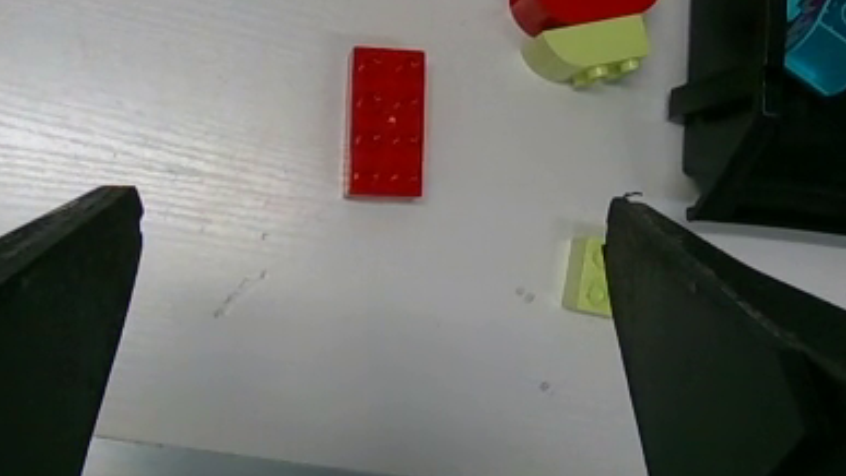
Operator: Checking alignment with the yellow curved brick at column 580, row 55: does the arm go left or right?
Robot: right
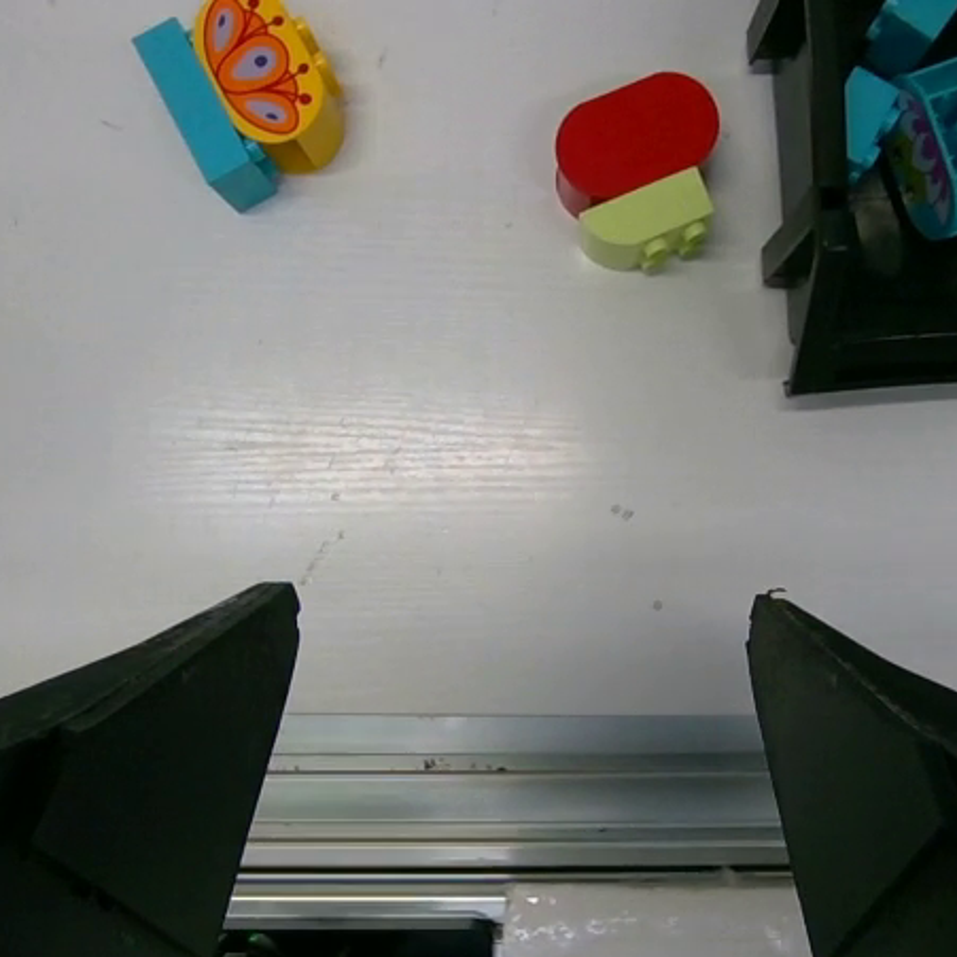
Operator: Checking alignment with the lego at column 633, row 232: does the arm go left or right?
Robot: right
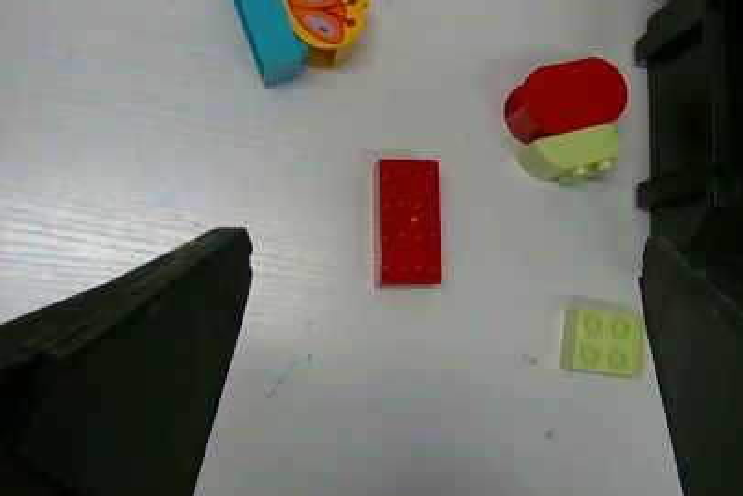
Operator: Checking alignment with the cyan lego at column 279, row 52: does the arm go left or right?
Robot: left
